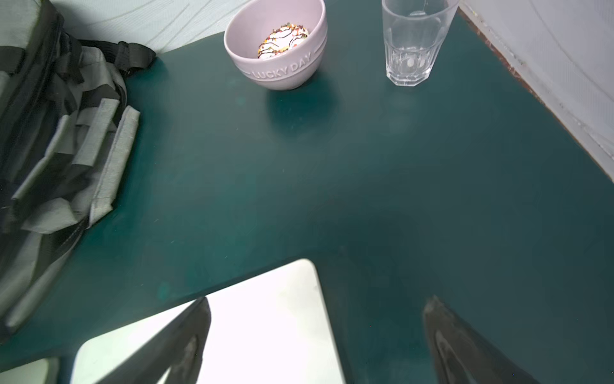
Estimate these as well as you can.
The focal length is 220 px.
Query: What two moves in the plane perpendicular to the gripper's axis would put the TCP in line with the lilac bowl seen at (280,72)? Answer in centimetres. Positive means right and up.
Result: [-3.4, 8.9]
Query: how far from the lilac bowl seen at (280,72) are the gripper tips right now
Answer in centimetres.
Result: 21.6
